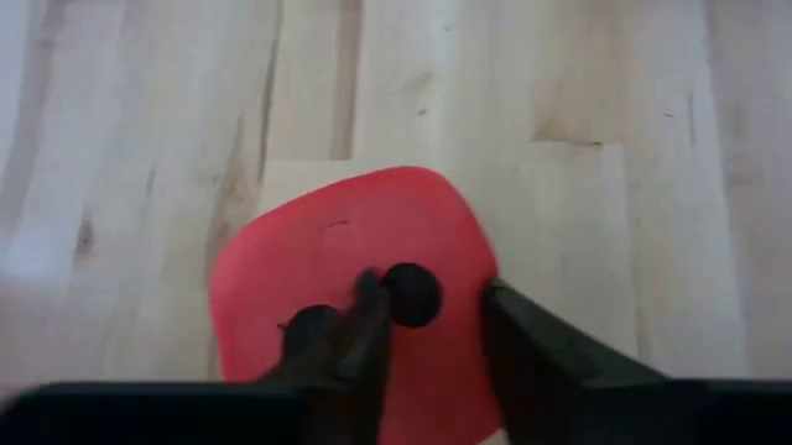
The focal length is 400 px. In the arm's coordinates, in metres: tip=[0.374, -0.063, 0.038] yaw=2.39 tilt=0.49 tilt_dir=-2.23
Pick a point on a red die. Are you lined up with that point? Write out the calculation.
Red die: pixel (349, 277)
Where the gripper would land: (436, 296)
Gap right in the image ≈ -0.024 m
Gap up in the image ≈ 0.005 m
Image right, in the arm's axes = (cos(yaw), sin(yaw)) = (cos(2.39), sin(2.39)) = (-0.731, 0.683)
Image up, in the arm's axes = (-sin(yaw), cos(yaw)) = (-0.683, -0.731)
Move = gap right × image right + gap up × image up = -0.024 × (-0.731, 0.683) + 0.005 × (-0.683, -0.731) = (0.014, -0.020) m
New position = tip + move = (0.374, -0.063) + (0.014, -0.020) = (0.388, -0.083) m
Distance to move = √(0.014² + (-0.020)²) = 0.024 m
Lined up (within 0.02 m)? 0.024 ≥ 0.02, so no
